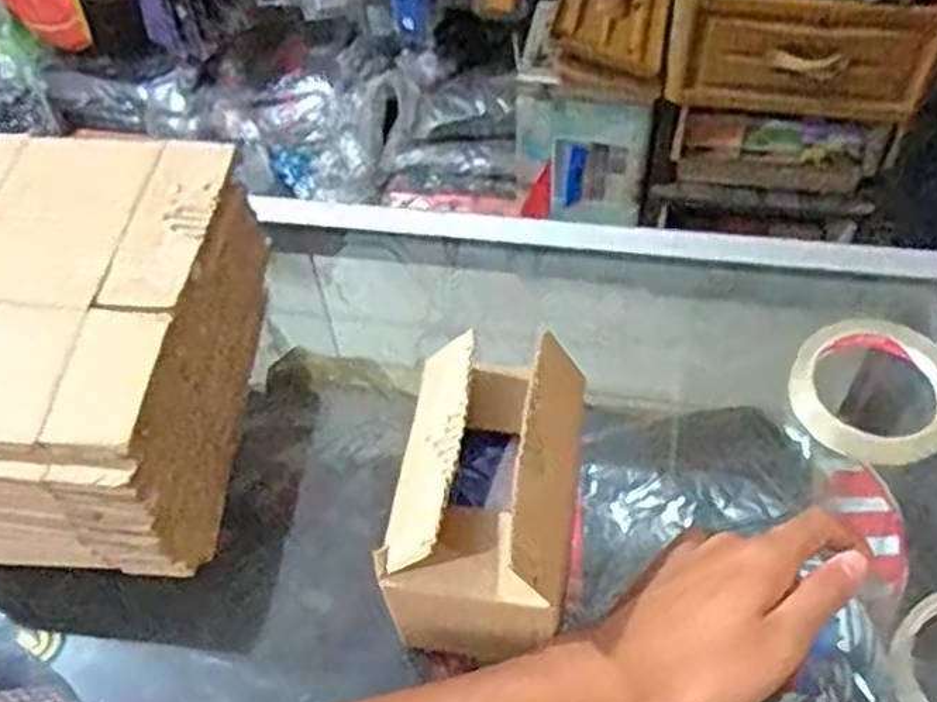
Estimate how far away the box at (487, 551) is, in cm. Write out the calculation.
Opposite edges: (544, 333), (491, 664)
Real span ≈ 16.3 cm
Apparent span = √((544 - 491)² + (664 - 333)²) = 335 px
Focal length ≈ 910 px
Distance = focal length · real span / apparent span = 910 · 16.3 / 335 = 44.3 cm
